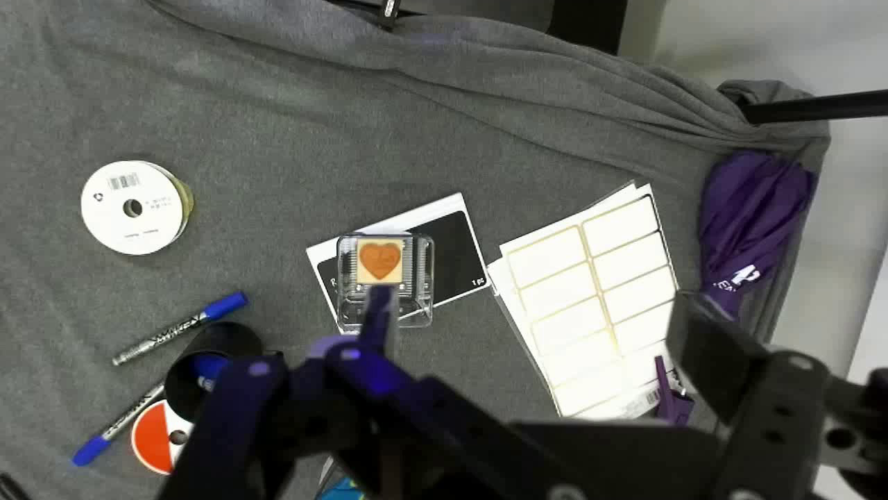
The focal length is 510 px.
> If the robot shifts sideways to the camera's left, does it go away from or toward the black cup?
Toward
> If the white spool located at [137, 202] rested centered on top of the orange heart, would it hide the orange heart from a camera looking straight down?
Yes
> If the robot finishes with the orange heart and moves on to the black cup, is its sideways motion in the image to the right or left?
Left
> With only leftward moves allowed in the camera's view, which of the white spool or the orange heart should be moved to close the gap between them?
The orange heart
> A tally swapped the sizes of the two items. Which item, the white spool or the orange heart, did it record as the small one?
The white spool
